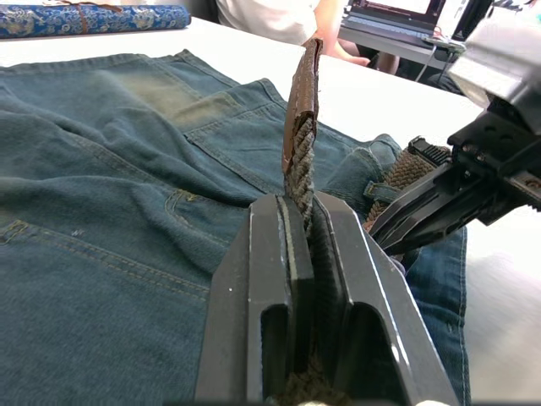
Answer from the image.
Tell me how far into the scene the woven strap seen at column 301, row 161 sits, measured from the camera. It's about 3.3 inches away.
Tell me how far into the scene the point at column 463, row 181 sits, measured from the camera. It's about 7.6 inches away.
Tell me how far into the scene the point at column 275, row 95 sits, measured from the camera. It's about 17.9 inches away.
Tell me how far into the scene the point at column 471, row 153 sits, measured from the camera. It's about 7.2 inches away.
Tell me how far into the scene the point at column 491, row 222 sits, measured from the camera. It's about 7.9 inches away.
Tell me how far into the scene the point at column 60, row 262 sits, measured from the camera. It's about 7.8 inches away.
